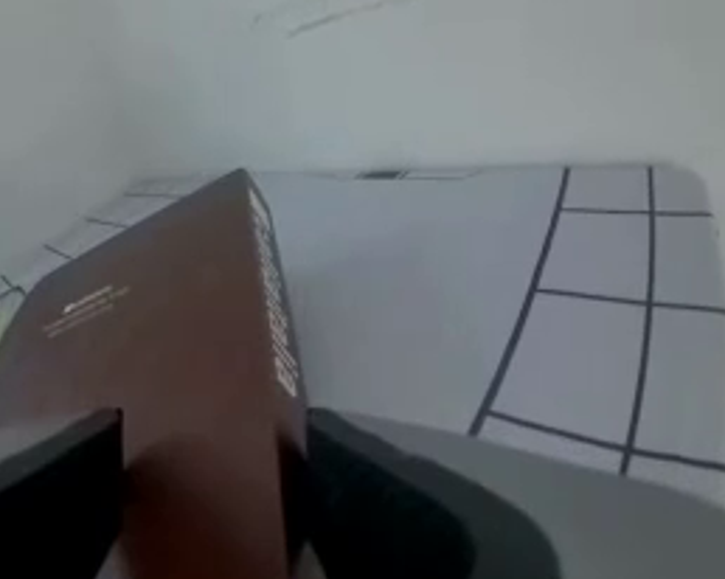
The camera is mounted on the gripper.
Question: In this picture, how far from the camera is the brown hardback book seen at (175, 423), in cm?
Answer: 10.7

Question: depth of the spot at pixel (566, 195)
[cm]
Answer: 25.2

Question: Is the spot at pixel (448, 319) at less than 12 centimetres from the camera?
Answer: No

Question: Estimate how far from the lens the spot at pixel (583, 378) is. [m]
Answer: 0.166

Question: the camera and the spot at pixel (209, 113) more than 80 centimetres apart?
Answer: No

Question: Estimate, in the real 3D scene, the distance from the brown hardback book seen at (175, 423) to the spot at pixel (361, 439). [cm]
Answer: 5.3

